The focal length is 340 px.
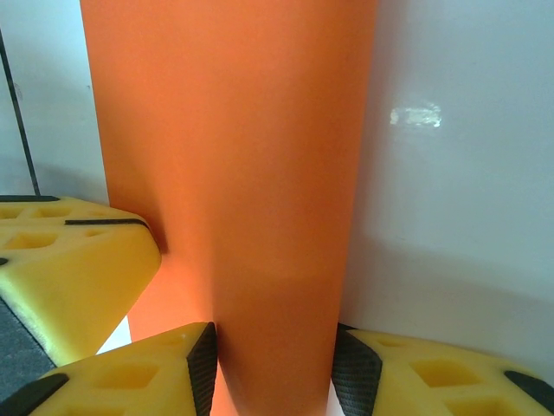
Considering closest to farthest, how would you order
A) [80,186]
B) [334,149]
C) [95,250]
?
[334,149]
[95,250]
[80,186]

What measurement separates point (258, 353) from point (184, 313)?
0.104 feet

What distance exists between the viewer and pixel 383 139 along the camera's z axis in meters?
0.060

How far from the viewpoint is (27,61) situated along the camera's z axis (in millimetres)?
101

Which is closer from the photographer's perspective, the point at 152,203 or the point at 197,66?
the point at 197,66

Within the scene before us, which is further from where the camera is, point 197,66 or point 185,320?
point 185,320

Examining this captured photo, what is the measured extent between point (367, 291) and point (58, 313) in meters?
0.071

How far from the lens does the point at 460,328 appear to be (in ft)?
0.217

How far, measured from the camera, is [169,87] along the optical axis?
7.8 cm

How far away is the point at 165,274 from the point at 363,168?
0.071 m

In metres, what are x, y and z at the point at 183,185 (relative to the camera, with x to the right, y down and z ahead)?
(-0.024, -0.007, 0.086)

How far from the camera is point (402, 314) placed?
2.83 inches

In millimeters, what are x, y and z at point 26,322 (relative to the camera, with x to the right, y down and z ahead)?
(-55, 25, 75)

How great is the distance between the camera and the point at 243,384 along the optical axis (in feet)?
0.297

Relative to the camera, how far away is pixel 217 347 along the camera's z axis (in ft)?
0.307

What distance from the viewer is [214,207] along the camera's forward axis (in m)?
0.079
